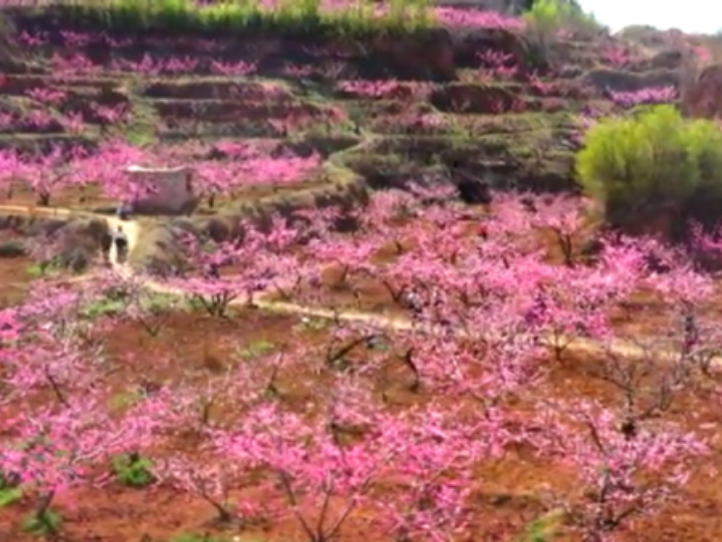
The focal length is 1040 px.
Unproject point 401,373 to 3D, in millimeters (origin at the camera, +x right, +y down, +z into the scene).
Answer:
(891, 2280, 23069)

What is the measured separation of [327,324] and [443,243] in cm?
849

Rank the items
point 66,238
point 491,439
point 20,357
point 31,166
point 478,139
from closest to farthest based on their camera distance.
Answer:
1. point 491,439
2. point 20,357
3. point 66,238
4. point 31,166
5. point 478,139

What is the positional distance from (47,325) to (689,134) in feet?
85.2

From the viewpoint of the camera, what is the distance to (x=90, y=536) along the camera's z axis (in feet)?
50.1

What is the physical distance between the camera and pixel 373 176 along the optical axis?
165 ft

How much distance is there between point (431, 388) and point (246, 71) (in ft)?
163

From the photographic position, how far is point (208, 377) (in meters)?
22.3

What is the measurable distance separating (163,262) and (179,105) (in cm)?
2932

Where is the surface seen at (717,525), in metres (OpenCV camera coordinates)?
(5.51, 3.92, 16.10)

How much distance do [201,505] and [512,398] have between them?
292 inches

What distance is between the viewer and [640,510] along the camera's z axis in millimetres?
14958

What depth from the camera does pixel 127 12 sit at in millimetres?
72701

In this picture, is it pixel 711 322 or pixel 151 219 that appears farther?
pixel 151 219

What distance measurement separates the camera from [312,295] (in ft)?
95.5

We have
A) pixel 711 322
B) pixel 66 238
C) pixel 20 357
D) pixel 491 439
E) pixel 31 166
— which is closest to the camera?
pixel 491 439

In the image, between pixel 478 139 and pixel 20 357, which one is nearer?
pixel 20 357

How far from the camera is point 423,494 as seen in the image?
14.9 m

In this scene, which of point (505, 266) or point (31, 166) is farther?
point (31, 166)

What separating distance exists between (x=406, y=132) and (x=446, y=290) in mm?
31619

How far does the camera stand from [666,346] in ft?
79.4

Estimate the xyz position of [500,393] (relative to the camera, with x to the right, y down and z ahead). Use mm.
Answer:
(2665, 2328, 19847)

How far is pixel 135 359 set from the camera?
23.5 meters
